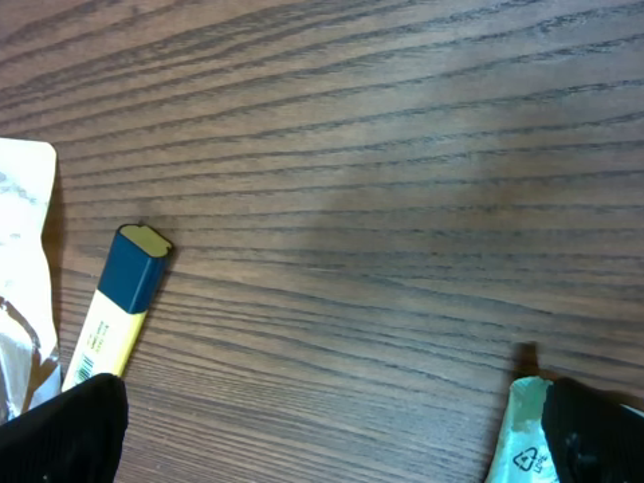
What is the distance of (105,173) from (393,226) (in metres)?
0.13

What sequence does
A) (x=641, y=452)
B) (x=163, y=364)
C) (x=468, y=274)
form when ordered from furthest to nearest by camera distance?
1. (x=163, y=364)
2. (x=468, y=274)
3. (x=641, y=452)

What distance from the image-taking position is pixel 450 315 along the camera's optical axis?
6.26 inches

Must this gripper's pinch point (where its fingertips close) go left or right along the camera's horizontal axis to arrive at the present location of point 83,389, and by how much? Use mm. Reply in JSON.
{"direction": "left", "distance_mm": 48}

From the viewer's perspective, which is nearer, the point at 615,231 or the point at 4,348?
the point at 615,231

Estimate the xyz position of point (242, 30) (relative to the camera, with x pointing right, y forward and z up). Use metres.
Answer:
(-0.029, 0.158, 0.077)

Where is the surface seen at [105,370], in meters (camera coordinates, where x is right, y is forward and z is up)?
(-0.105, 0.214, -0.063)

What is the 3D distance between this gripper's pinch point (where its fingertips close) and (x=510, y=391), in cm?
8.3

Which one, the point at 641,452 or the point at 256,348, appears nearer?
the point at 641,452

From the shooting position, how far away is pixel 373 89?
0.483ft

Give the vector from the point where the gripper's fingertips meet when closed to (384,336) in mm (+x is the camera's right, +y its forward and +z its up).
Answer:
(21, 76, -3)

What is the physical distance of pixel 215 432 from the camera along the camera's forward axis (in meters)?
0.22

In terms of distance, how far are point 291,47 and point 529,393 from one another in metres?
0.14

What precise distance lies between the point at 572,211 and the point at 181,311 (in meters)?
0.17

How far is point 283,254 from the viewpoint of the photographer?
0.18 m

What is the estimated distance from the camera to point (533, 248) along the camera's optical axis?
142mm

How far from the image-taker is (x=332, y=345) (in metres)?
0.18

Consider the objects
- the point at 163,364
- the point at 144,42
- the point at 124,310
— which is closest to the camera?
the point at 144,42

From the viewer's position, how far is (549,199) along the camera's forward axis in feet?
0.45

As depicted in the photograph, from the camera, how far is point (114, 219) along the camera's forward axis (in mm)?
205

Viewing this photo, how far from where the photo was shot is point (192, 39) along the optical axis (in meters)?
0.17

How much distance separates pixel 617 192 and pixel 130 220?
19.2 cm

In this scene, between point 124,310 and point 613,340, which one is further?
point 124,310

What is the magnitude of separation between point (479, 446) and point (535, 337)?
0.172ft

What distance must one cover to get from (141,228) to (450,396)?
148 mm

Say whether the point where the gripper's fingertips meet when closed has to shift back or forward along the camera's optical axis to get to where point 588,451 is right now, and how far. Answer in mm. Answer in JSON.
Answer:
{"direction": "back", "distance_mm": 18}

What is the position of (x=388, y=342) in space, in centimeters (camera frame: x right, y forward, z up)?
(2.6, 17.1, -4.0)
